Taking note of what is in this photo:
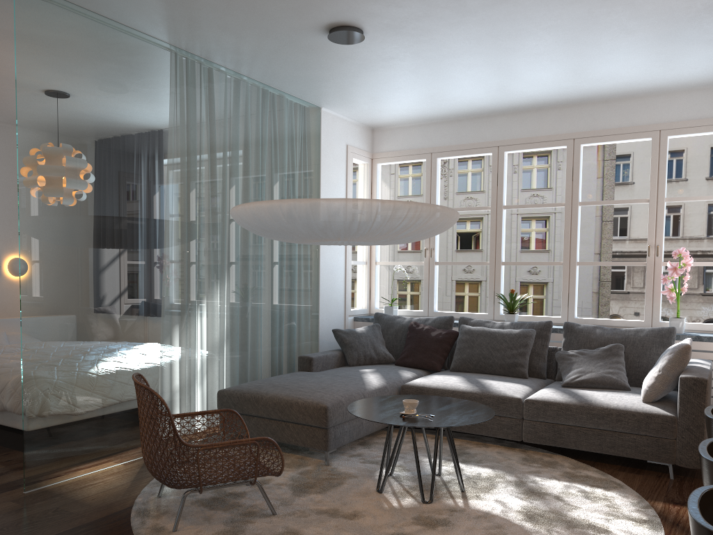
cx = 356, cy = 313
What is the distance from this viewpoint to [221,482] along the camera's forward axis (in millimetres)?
3006

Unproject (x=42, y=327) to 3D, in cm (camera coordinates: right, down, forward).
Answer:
(-178, 7, 349)

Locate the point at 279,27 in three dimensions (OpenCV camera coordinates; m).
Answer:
(-0.48, -1.80, 3.88)

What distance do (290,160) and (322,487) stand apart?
2.96m

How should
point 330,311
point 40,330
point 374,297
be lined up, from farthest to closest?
point 374,297 > point 330,311 > point 40,330

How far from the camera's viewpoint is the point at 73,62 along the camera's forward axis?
11.7ft

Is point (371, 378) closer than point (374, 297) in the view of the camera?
Yes

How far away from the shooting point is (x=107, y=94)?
3.78m

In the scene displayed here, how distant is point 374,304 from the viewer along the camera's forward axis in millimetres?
6601

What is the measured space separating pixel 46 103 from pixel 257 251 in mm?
1960

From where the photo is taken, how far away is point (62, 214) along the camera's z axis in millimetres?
3562

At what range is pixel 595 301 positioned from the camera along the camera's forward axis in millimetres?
56619

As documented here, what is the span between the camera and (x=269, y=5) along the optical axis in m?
3.56

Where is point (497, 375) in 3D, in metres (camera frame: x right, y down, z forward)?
(1.15, 0.50, 5.03)

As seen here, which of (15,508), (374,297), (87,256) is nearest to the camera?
(15,508)

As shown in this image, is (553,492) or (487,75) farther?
(487,75)

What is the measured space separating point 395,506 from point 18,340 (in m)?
4.44

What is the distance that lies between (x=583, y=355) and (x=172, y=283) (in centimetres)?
309

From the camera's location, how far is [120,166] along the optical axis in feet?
12.7

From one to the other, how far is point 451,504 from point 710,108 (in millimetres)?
3879

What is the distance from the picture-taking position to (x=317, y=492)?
11.4 ft

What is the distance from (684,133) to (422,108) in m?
2.21
